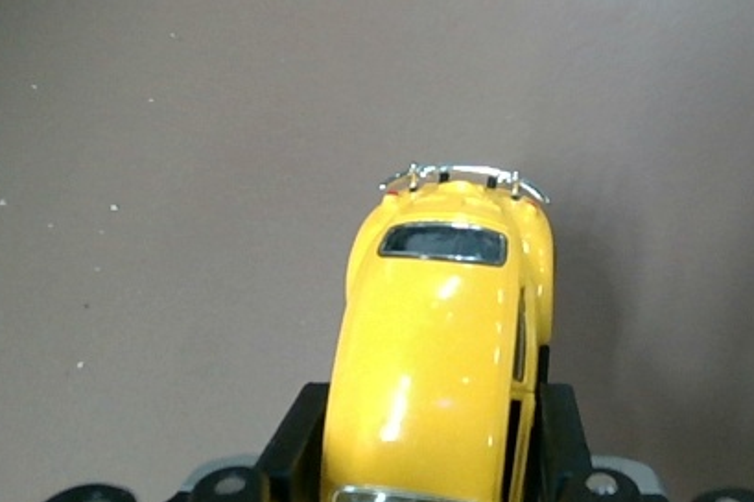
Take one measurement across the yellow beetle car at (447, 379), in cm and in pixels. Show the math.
Actual span ≈ 3.9 cm
Edges: (334, 372), (535, 386)
Span in pixels = √((535 - 334)² + (386 - 372)²) = 201 px
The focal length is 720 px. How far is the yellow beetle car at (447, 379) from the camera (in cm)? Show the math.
Distance = focal length × actual span / span in pixels = 720 × 3.9 / 201 = 14.0 cm
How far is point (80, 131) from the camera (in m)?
0.272
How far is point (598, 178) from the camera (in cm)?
23.0
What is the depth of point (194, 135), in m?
0.262
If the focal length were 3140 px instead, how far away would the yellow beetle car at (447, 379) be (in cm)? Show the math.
Distance = focal length × actual span / span in pixels = 3140 × 3.9 / 201 = 60.9 cm
